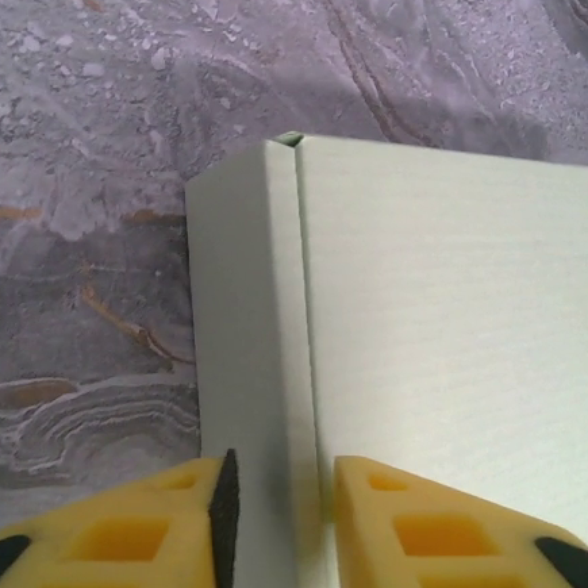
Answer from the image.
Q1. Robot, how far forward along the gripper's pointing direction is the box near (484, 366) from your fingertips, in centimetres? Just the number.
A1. 2.8

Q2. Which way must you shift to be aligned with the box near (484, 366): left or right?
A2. right

